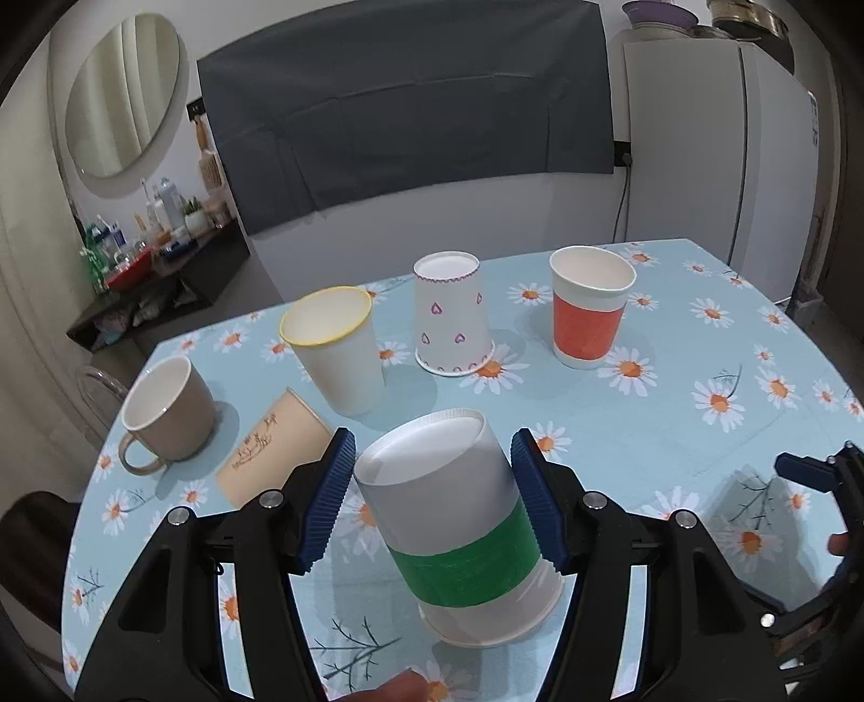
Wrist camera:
[request] Taking the beige mug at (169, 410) as reference, does the yellow-rimmed cup at (349, 357) lie to the right or left of it in the picture?
[reply] Right.
[request] Check this for me: is the yellow-rimmed cup at (349, 357) wider than 0.081 metres?
[reply] No.
[request] Considering the location of the brown cup at (289, 437), what displacement along the camera's left/right, up/down and forward/back would the beige mug at (169, 410) need to reach it? Roughly is fine.
[reply] 0.13 metres right, 0.00 metres down, 0.02 metres back.
